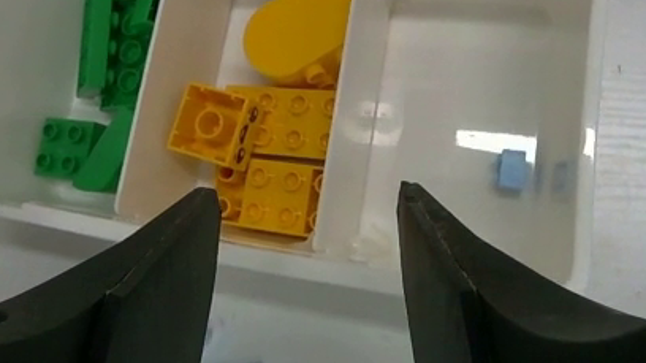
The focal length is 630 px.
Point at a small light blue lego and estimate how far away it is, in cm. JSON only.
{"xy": [510, 170], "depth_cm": 26.0}
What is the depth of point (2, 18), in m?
0.302
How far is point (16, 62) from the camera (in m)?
0.312
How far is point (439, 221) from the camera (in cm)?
11.8
